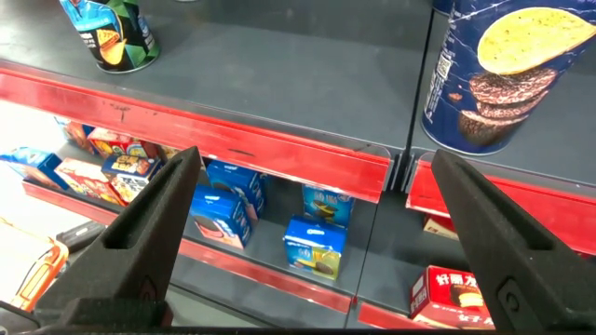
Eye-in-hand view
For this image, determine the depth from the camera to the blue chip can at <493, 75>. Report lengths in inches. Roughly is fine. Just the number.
7
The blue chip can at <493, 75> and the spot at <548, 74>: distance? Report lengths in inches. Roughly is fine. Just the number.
1
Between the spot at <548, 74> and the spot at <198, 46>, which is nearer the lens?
spot at <548, 74>
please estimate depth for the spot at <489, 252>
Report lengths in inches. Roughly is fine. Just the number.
3
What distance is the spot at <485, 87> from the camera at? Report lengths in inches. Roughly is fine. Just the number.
7
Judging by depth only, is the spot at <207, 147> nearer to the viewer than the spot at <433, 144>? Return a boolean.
False
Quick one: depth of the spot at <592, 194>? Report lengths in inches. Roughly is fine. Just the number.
8
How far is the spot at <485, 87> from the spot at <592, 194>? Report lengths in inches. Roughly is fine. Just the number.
4
